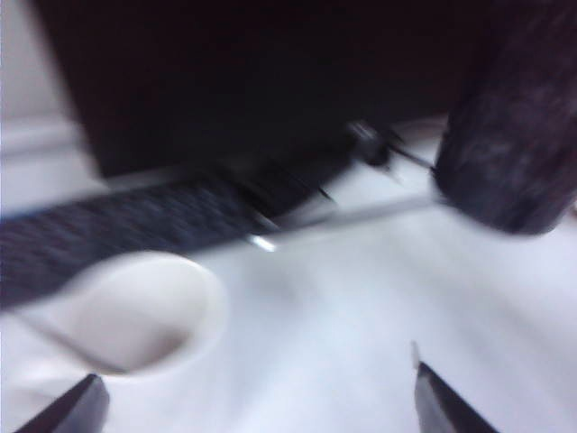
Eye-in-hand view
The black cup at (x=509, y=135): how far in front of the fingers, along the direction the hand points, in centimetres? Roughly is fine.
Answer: 11 cm
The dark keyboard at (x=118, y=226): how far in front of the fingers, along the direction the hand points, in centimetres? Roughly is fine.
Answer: 30 cm
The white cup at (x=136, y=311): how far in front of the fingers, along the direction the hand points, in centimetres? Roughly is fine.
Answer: 14 cm
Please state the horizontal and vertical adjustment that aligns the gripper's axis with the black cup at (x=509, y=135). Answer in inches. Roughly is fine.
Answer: 4 in right, 1 in up
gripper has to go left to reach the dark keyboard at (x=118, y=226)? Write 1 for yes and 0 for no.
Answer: 1
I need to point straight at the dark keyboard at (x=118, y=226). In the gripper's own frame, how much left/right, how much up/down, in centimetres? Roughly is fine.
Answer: 18 cm left, 13 cm down
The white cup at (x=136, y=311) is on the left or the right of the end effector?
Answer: Left
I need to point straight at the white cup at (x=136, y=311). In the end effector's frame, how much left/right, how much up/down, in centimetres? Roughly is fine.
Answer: 10 cm left, 10 cm down
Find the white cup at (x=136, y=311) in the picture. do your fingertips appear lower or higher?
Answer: Lower
